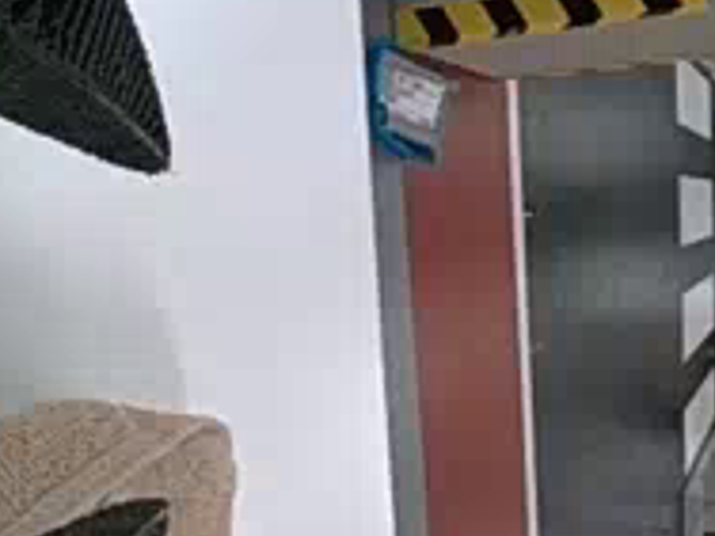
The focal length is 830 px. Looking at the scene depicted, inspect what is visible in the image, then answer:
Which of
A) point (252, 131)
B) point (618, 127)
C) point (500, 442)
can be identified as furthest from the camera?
point (618, 127)

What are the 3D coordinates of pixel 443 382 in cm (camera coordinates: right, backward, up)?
(25.9, -243.3, -34.1)

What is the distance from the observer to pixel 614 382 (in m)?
4.33

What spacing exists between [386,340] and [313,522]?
1701 mm

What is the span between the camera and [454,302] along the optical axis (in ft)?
8.28

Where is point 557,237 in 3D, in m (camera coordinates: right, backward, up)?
(0.855, -3.459, 0.130)

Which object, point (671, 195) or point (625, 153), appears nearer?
point (625, 153)

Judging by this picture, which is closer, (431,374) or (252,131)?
(252,131)

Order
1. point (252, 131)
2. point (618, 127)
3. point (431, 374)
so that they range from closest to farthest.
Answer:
point (252, 131), point (431, 374), point (618, 127)

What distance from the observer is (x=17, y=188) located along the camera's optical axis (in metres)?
0.30

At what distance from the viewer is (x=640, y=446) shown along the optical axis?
16.083 feet

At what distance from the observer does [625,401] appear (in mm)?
4569

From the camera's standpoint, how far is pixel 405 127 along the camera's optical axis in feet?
6.82

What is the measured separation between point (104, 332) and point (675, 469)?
6401 millimetres

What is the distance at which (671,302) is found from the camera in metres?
5.98

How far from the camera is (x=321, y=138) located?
462mm

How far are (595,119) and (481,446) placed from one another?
211.1cm

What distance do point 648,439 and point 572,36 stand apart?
11.991 feet

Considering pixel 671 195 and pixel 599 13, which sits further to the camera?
pixel 671 195

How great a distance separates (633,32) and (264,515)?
6.821ft

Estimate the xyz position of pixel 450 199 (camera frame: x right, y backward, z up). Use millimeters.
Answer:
(291, -2527, 207)

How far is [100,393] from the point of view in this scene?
1.093 ft

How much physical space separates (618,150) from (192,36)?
14.657 ft
